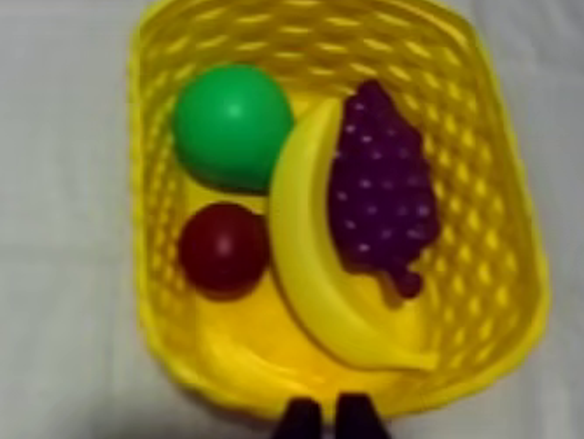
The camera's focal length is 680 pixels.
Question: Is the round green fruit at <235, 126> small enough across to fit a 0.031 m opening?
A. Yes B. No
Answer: B. No

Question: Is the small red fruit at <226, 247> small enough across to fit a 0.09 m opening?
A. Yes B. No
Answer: A. Yes

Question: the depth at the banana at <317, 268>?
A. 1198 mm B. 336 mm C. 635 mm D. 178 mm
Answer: B. 336 mm

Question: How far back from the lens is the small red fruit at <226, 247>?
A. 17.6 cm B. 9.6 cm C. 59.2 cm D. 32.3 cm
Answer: D. 32.3 cm

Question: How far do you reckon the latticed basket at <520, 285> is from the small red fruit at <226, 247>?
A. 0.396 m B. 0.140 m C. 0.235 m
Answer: B. 0.140 m

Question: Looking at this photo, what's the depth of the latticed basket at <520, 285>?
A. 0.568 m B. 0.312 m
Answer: B. 0.312 m

